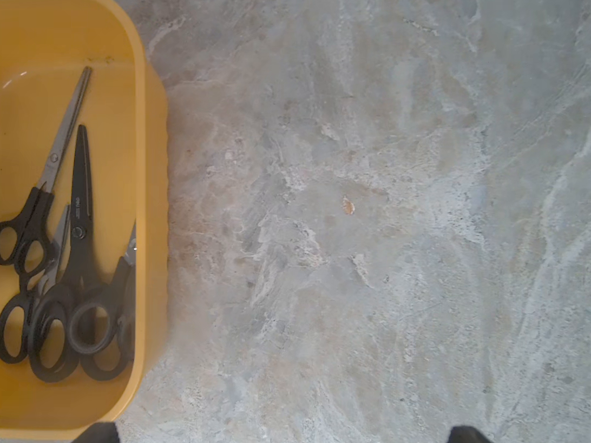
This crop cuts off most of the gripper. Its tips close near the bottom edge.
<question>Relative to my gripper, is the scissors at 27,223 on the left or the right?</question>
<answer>Left!</answer>
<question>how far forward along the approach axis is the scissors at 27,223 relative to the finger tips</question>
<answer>The scissors at 27,223 is 7.3 inches ahead.</answer>
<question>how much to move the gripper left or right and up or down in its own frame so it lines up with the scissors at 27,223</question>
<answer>Go 7.6 inches to the left and 1.2 inches down.</answer>
